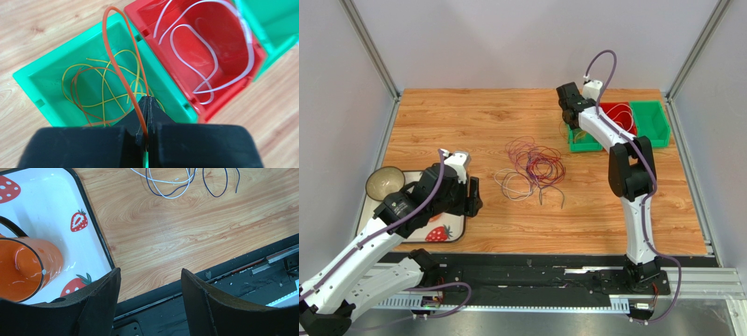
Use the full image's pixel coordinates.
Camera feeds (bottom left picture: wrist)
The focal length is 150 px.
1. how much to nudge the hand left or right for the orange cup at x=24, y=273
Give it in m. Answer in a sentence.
In the left-right direction, the orange cup at x=24, y=273 is displaced from the claw by 0.227m left.
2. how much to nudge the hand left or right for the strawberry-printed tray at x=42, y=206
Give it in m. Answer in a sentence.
In the left-right direction, the strawberry-printed tray at x=42, y=206 is displaced from the claw by 0.198m left.
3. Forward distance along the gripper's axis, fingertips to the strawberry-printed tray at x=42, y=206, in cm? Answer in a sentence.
Moving straight along its axis, the tool tip reaches the level of the strawberry-printed tray at x=42, y=206 after 15.4cm.
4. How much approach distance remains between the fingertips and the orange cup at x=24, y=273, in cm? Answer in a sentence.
The fingertips would draw even with the orange cup at x=24, y=273 after a forward move of 6.2cm.
